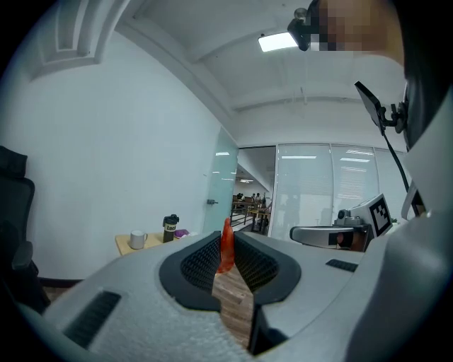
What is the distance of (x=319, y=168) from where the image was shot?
5.300 feet

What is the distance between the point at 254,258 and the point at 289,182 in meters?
2.14

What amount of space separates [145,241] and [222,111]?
2736 mm

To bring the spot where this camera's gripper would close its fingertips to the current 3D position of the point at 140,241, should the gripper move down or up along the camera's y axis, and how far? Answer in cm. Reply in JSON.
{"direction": "down", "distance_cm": 29.8}

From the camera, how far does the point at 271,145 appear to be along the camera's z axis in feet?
7.04

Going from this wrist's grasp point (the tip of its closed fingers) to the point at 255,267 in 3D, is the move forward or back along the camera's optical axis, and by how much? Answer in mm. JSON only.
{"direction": "back", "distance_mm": 41}

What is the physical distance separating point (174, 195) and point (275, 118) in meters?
2.61

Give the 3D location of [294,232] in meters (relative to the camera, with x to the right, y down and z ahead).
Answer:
(0.112, 0.089, 0.148)

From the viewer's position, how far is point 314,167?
5.469ft

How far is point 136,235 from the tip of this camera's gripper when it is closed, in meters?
0.66

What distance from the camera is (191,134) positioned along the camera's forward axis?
4.535 ft

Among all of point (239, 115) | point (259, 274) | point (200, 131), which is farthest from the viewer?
point (239, 115)

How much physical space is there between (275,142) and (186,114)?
181.1 cm

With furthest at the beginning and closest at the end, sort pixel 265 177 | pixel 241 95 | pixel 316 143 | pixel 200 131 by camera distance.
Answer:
pixel 265 177, pixel 241 95, pixel 316 143, pixel 200 131

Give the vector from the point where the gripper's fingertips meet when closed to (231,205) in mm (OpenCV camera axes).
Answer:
(86, 527, 2223)

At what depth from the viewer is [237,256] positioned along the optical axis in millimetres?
95

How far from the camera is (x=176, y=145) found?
1201 mm

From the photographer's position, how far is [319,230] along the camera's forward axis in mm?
121

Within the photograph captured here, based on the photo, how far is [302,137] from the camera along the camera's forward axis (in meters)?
1.84

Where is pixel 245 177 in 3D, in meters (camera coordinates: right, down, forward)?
(0.774, -0.064, 4.276)

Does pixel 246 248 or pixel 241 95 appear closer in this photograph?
pixel 246 248

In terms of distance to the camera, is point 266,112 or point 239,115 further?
point 239,115

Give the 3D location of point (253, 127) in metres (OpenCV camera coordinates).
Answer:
(0.657, -1.270, 2.423)

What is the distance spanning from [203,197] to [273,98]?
2486mm

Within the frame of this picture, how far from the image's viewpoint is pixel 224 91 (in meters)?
2.12

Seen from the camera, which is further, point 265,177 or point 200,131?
point 265,177

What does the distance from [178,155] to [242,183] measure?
11.589 feet
